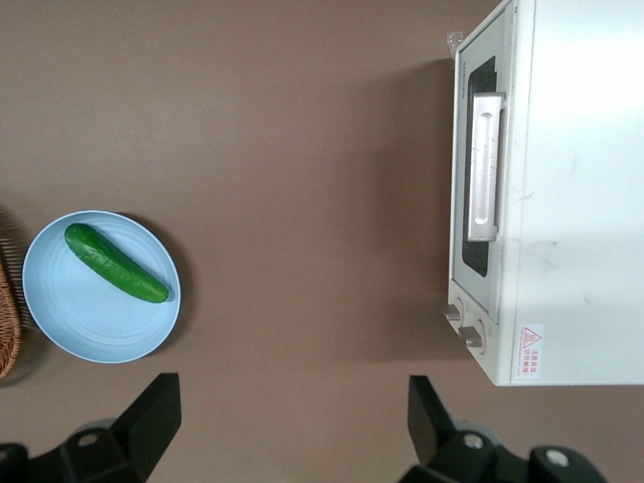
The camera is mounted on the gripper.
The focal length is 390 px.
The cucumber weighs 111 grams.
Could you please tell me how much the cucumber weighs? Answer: The cucumber weighs 111 grams.
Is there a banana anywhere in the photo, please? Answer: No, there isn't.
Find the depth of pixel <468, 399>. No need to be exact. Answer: 60 cm.
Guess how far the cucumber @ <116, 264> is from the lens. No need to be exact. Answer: That's 53 cm.
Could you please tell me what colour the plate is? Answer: The plate is light blue.
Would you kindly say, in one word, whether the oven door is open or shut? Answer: Shut
